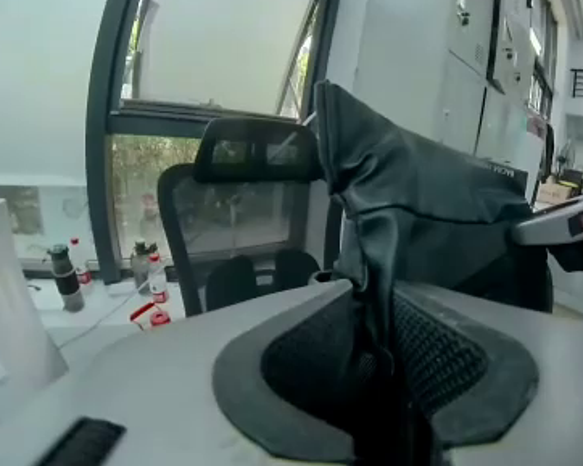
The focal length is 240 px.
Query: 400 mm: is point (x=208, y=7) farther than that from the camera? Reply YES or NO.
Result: YES
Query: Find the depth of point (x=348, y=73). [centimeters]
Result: 84.7
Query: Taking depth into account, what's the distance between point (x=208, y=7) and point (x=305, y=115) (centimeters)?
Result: 70.0
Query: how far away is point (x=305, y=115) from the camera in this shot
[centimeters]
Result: 108.7
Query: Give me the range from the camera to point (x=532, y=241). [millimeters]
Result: 156
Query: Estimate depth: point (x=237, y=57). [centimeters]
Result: 103.1
